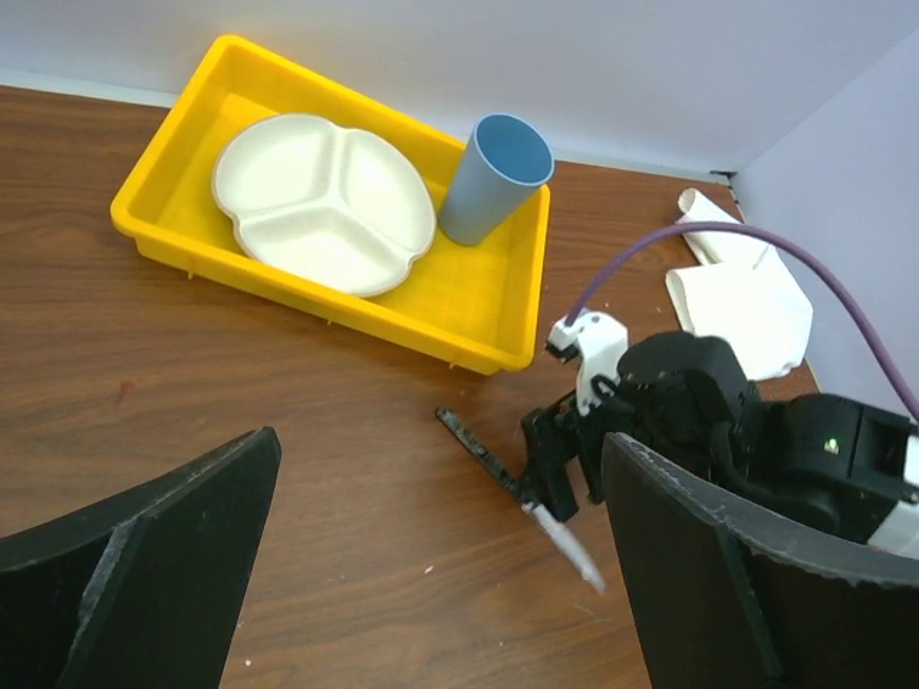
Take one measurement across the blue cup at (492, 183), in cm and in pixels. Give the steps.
Real size ≈ 7.0 cm
Endpoints: (464, 155), (516, 207)
Size in pixels = √((516 - 464)² + (207 - 155)²) = 74 px
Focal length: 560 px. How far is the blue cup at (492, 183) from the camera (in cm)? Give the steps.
Depth = focal length · real size / size in pixels = 560 · 7.0 / 74 = 53.0 cm
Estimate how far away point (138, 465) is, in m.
0.42
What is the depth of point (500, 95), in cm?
69.0
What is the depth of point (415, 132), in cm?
59.4
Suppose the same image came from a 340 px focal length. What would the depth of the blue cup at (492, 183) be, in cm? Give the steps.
Depth = focal length · real size / size in pixels = 340 · 7.0 / 74 = 32.2 cm
